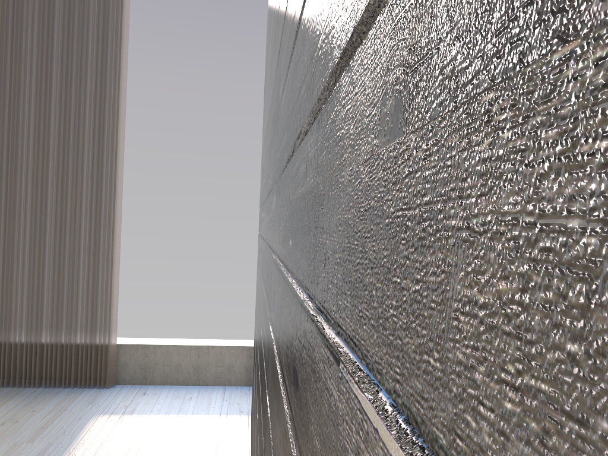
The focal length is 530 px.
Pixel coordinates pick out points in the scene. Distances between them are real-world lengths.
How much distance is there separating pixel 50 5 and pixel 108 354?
2168 millimetres

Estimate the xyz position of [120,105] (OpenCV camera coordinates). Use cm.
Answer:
(-113, -76, 326)

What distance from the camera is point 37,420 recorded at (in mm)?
2711

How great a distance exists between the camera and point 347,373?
21cm

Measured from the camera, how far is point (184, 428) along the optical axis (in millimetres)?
2681

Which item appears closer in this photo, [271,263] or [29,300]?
[271,263]

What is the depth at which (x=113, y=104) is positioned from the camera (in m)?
3.25

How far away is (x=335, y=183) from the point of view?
0.26 meters

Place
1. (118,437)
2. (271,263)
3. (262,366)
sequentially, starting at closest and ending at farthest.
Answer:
1. (271,263)
2. (262,366)
3. (118,437)

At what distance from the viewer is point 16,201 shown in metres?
3.21

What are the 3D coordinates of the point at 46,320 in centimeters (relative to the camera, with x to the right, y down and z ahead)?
(-158, 56, 322)

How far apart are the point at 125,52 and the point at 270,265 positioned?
9.01 feet

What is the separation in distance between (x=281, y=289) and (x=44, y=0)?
3.33 m

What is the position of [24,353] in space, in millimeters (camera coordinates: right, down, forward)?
(-1700, 764, 3204)

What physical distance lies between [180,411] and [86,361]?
0.76m

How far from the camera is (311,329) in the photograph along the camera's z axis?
329mm

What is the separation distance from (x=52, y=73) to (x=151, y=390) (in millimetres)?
2042

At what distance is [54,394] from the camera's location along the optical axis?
10.2 feet

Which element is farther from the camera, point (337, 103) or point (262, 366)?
point (262, 366)

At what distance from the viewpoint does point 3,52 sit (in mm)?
3181

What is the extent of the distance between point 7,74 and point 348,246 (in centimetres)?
362

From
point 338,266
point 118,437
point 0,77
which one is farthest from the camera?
point 0,77

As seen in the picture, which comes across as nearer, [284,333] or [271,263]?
[284,333]
